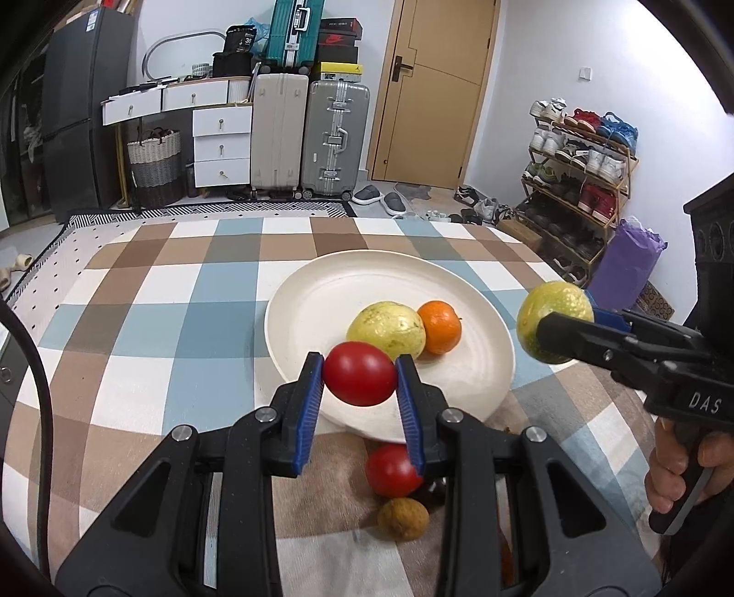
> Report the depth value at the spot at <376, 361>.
Around 11.1 cm.
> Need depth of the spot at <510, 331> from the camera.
Around 26.0 cm.
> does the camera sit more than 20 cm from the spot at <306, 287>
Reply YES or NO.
YES.
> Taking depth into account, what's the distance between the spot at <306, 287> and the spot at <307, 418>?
Around 17.2 cm.
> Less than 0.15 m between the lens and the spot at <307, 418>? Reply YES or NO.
YES.
